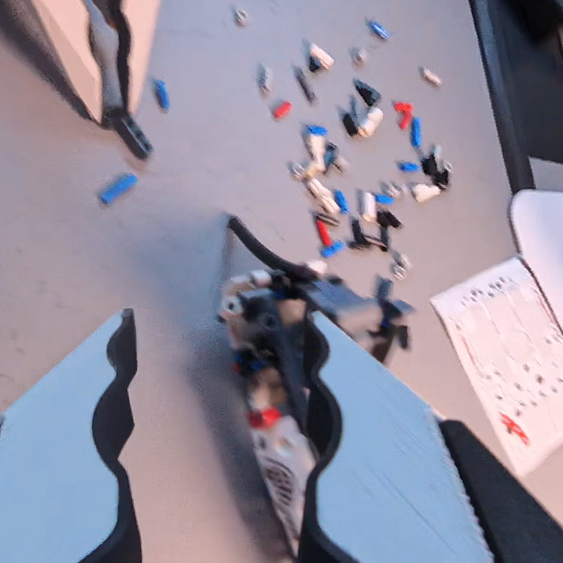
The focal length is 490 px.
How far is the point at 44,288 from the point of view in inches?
9.33

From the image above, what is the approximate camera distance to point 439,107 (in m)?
0.439

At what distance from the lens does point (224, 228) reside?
0.302m

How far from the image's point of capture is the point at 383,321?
8.64 inches

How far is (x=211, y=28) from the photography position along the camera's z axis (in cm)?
35.3

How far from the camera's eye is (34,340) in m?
0.225

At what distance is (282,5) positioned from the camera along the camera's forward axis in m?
0.393
